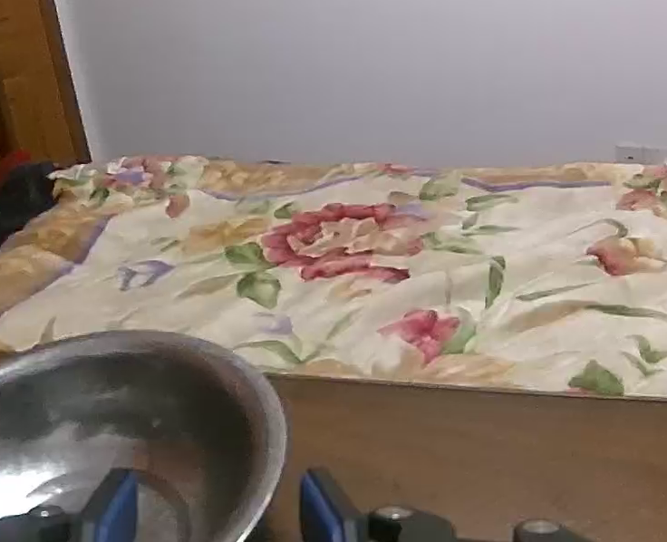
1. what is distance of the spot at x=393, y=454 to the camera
about 20.6 centimeters
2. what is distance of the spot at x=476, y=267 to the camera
about 89.1 centimeters
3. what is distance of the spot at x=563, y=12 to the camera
about 168.2 centimeters
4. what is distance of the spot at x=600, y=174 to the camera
about 113.4 centimeters
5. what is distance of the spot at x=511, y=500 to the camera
about 18.2 centimeters
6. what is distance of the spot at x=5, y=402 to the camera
about 18.6 centimeters
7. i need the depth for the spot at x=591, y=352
about 70.1 centimeters
